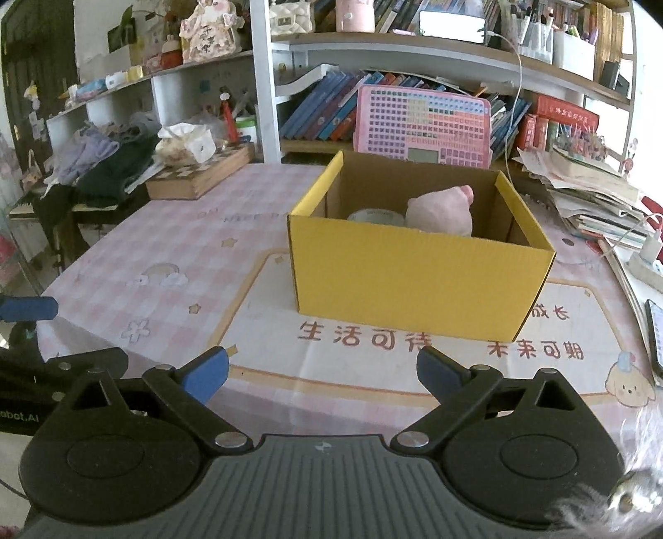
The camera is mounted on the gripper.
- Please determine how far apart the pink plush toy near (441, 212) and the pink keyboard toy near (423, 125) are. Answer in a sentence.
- The distance is about 43.8 cm.
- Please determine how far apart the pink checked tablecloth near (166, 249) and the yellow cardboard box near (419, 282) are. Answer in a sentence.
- The distance is about 38.9 cm.
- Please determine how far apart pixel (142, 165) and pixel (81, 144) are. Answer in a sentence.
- The distance is about 24.7 cm.
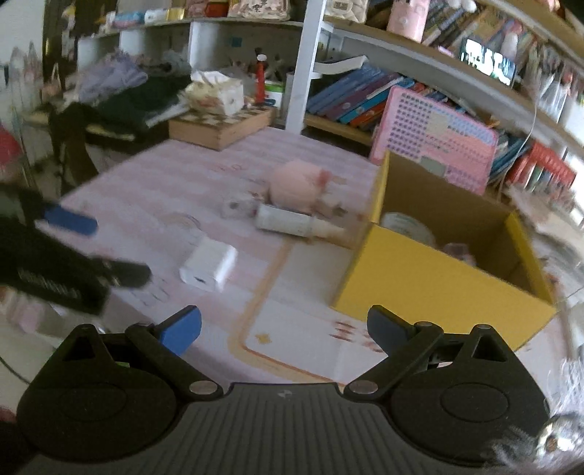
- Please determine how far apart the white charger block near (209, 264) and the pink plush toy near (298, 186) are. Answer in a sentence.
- The distance is about 16.1 cm.
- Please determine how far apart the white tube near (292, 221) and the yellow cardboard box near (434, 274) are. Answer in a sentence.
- The distance is about 19.2 cm.
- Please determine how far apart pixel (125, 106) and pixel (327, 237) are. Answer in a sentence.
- The distance is about 57.9 cm.
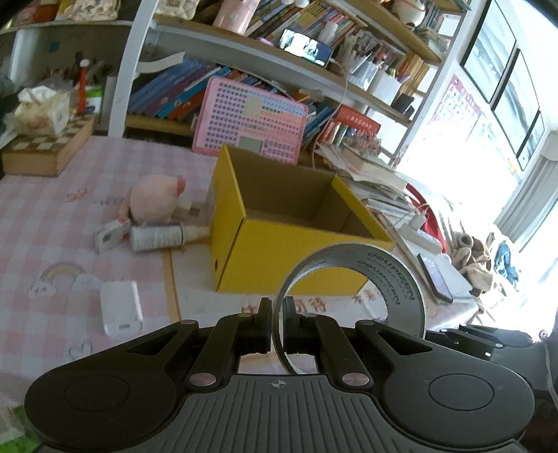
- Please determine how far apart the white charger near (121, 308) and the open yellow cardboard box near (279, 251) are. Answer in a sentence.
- The distance is about 18.5 cm.
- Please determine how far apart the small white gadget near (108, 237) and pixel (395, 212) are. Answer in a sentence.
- The distance is about 78.5 cm.
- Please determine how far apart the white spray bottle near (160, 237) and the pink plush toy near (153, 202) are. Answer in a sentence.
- The distance is about 5.1 cm.
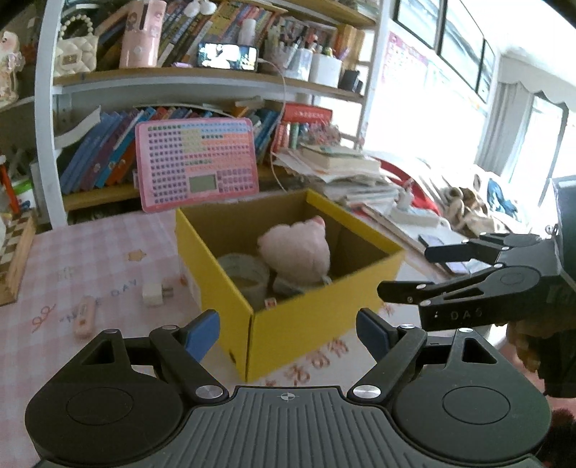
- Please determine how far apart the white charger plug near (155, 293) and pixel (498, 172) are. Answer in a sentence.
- The distance is about 385.7 cm.
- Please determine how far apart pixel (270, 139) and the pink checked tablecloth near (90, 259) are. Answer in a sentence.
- The distance is about 62.2 cm.
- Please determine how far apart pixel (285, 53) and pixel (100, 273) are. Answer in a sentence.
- The distance is about 66.8 cm.
